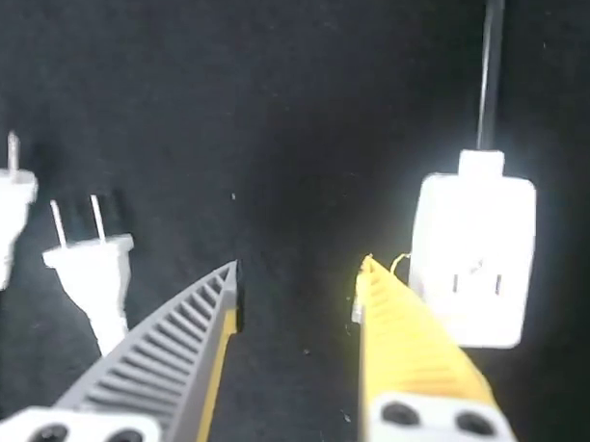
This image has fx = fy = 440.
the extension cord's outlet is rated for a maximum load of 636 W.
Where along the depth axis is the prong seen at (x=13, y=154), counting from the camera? roughly 13.3 cm
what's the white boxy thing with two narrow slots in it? it's an electrical outlet, like the end of an extension cord.
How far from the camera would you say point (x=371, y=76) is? roughly 13.6 cm
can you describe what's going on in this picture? a gripper with grey and yellow fingers is open over a dark surface. white two-prong plugs are on the left, one of them cut off by the edge of the photo. on the right is a white outlet block with a cord running up from it, and nothing is plugged in.
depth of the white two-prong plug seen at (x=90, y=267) roughly 13.4 cm
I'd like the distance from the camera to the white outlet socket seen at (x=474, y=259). roughly 12.4 cm
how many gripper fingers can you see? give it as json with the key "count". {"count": 2}
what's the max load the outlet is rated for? 636 W
